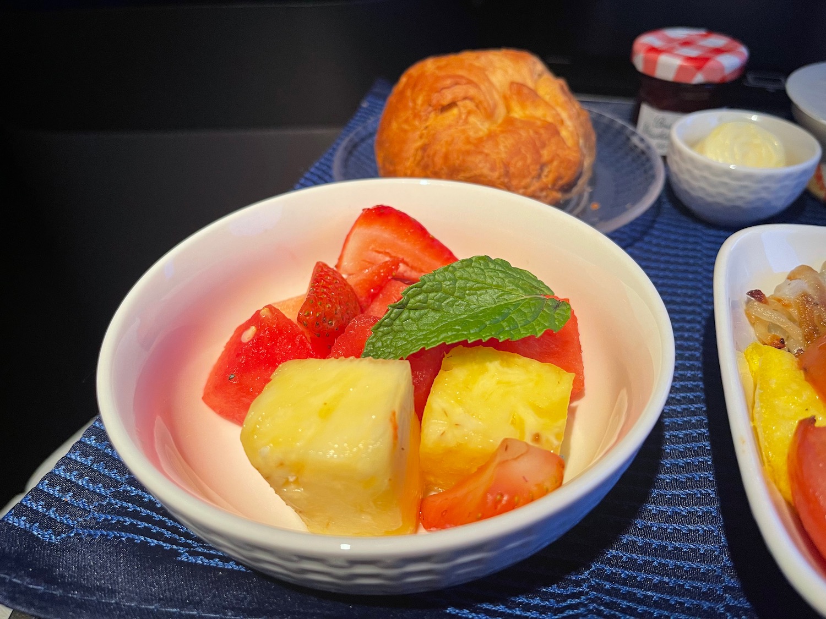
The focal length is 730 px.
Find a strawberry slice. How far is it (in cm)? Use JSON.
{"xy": [391, 244], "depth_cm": 20.0}
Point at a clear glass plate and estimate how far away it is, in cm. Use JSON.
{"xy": [606, 187], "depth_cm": 26.9}
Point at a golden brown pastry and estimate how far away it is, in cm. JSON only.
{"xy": [488, 125], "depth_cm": 25.1}
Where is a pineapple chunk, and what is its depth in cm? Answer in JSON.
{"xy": [340, 443], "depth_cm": 13.9}
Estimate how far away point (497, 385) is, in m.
0.161
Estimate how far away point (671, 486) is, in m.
0.175
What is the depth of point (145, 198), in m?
0.378
